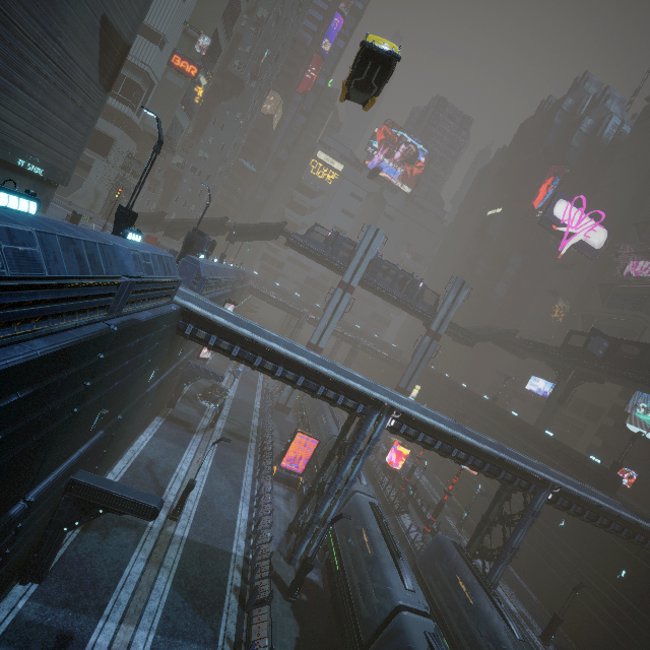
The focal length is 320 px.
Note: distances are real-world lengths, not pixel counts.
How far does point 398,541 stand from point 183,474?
20.3 metres

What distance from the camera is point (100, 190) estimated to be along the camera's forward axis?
39.1 meters

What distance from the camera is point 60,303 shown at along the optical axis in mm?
7262

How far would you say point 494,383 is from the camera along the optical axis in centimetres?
6925

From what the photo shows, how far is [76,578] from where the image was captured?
553 inches

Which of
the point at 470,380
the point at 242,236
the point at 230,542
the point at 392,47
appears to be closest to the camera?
the point at 392,47

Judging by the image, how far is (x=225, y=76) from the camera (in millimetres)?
56375

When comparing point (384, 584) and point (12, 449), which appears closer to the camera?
point (12, 449)

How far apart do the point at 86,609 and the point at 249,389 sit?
32363 mm

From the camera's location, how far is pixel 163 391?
80.2 ft

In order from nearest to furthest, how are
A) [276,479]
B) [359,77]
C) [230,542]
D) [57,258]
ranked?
[57,258] < [359,77] < [230,542] < [276,479]

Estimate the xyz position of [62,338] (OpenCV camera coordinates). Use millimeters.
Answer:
(-6030, 315, 7465)

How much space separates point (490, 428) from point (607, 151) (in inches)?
2920

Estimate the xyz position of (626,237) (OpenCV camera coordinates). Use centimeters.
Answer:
(5316, -1551, 5738)

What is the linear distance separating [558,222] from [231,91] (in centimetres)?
6255

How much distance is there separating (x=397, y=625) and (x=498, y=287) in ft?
254

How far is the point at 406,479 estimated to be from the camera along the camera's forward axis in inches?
1476

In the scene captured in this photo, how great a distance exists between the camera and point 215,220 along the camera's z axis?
4009 centimetres

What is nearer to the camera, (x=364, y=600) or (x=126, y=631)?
(x=126, y=631)

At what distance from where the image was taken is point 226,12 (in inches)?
1626

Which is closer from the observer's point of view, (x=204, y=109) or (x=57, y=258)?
(x=57, y=258)

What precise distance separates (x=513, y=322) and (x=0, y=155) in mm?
85720

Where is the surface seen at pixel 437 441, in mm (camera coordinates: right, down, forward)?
(7111, 7369, 20594)
